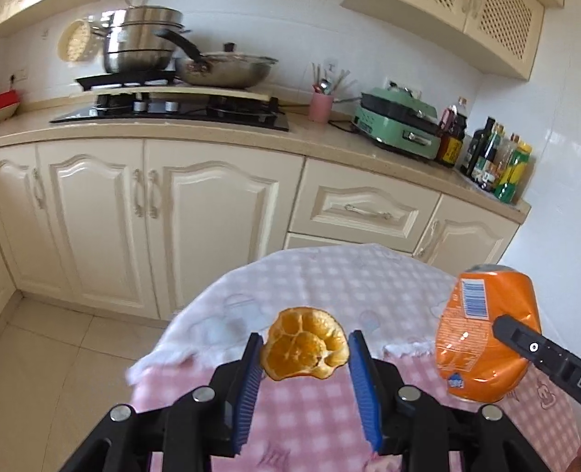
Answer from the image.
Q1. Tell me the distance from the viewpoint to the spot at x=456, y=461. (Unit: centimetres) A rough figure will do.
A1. Somewhere near 17cm.

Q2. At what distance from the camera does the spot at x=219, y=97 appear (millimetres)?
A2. 856mm from the camera.

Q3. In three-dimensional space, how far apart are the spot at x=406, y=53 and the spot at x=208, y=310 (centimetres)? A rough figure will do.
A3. About 128cm apart.

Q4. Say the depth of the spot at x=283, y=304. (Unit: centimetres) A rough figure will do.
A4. 31cm, roughly.

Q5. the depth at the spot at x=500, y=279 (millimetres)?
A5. I'd say 166mm.

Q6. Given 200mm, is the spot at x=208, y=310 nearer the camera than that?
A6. nope

